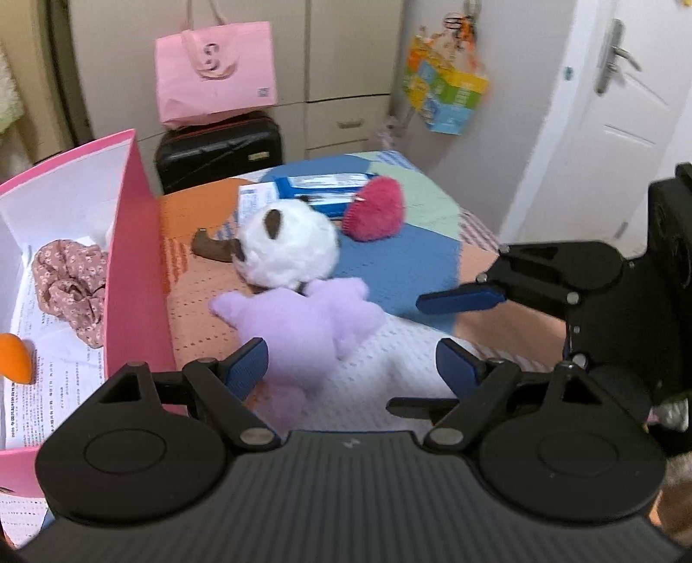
What's the distance from my viewpoint to pixel [321, 120]?
1. 42.0 inches
2. 201.0 inches
3. 91.9 inches
Answer: 1. 42.0 inches
What's the distance from my viewpoint to pixel [310, 274]?
1. 9.6 inches
2. 15.3 inches
Answer: 1. 9.6 inches
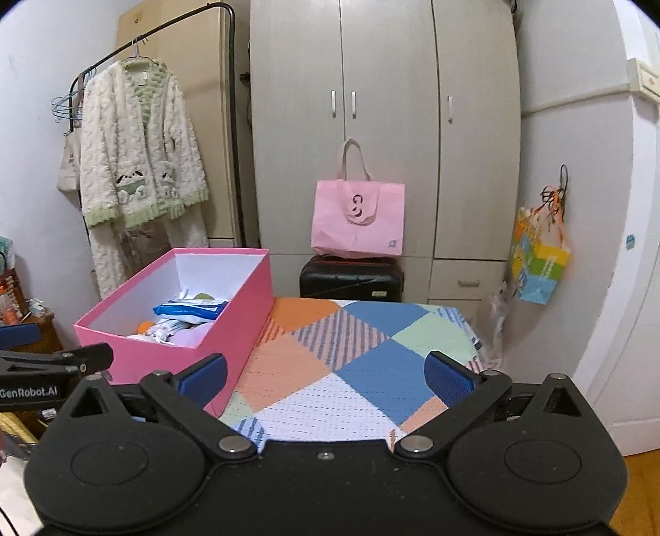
What's the distance from my viewpoint to pixel [546, 139]?
1. 9.9 inches
2. 53.7 inches
3. 30.5 inches
4. 17.3 inches
Answer: 3. 30.5 inches
What's the distance from my viewpoint to pixel [279, 191]?
1. 25.7 inches
2. 45.1 inches
3. 8.4 inches
4. 14.7 inches
Answer: 2. 45.1 inches
